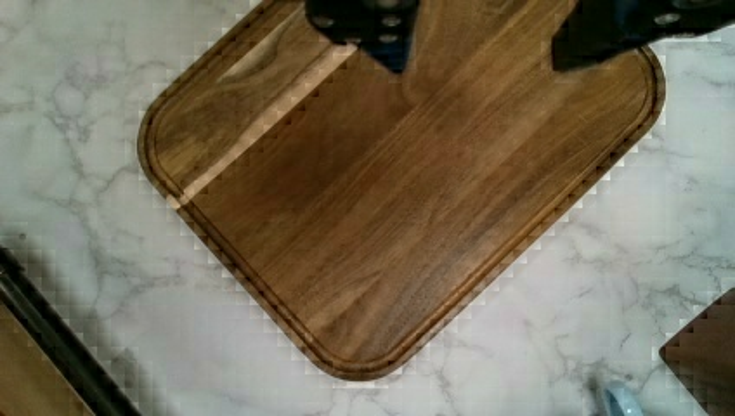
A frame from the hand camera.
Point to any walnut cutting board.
[399, 200]
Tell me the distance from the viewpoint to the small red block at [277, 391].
I don't see any small red block in this image.
